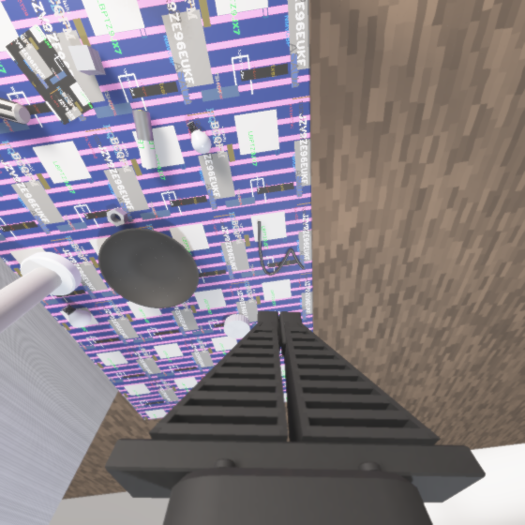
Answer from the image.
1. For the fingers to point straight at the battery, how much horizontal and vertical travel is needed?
17.3 centimeters to the left; 7.8 centimeters up
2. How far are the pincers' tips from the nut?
Approx. 36.3 centimeters
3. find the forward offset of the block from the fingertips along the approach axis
Approx. 25.8 centimeters
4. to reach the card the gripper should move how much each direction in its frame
28.3 centimeters to the left; 14.9 centimeters up; 27.5 centimeters forward
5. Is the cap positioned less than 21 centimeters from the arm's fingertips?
No
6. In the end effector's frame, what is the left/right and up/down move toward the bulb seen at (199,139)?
9.8 centimeters to the left; 7.7 centimeters up
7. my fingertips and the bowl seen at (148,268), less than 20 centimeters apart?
No
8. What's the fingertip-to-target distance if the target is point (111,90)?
Approx. 37.6 centimeters
